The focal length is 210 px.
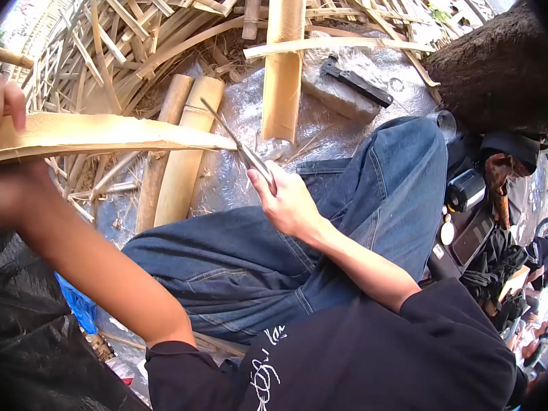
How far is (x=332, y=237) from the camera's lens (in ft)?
1.046

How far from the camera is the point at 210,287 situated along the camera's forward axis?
0.309 m

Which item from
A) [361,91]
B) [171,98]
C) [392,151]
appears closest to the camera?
[392,151]

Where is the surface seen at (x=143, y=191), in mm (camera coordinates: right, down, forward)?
(-332, -35, 460)

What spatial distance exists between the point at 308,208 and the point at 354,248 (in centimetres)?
10.5

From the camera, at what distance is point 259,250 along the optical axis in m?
0.408

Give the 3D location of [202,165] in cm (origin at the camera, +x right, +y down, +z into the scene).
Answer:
(-18.0, -10.1, 50.3)

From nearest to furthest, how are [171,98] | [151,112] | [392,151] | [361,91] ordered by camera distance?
[392,151] < [361,91] < [171,98] < [151,112]

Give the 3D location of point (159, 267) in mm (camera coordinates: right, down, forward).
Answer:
(-190, 103, 301)

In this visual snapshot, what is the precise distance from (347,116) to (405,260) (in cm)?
33.4

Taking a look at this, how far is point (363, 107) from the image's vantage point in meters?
0.366

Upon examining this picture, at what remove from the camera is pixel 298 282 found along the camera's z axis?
401mm

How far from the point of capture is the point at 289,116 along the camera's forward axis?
0.440 m

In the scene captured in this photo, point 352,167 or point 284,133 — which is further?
point 284,133

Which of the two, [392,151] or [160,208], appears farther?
[160,208]

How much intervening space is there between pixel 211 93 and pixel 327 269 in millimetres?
447

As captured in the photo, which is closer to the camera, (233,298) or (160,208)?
(233,298)

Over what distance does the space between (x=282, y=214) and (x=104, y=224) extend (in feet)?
2.238

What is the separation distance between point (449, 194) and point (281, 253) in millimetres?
438

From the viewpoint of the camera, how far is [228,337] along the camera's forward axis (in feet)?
1.183

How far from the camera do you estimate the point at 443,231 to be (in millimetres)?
410

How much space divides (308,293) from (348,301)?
7.7 cm

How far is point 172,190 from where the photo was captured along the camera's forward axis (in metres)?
0.442
